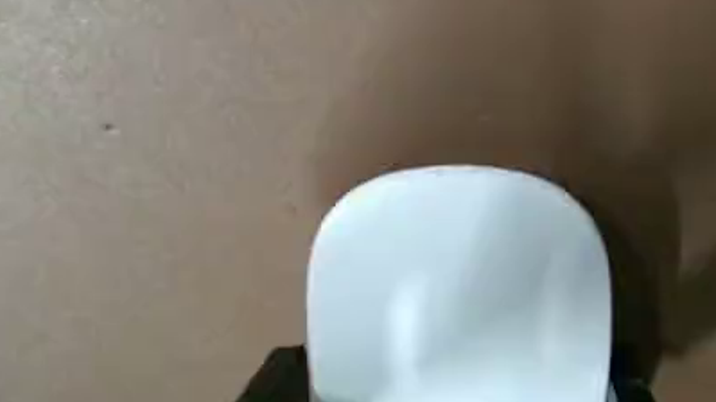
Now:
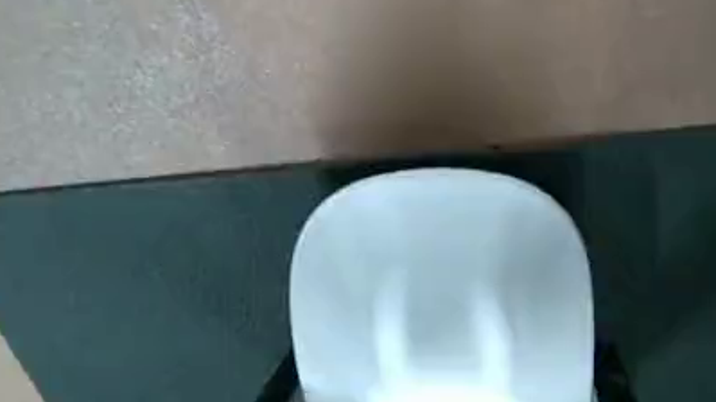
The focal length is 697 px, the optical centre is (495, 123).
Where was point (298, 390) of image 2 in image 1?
on the gripper
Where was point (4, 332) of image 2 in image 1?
out of view
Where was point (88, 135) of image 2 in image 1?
out of view
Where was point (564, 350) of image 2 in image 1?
moved
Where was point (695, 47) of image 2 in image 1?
out of view
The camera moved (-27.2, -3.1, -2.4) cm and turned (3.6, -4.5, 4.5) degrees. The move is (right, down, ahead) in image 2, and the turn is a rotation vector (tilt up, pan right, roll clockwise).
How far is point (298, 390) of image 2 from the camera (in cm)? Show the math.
In image 1: it moves with the camera, so can't triangulate
Estimated depth ≈ 13.1 cm
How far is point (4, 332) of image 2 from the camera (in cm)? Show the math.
In image 1: out of view, so can't triangulate
Estimated depth ≈ 16.7 cm
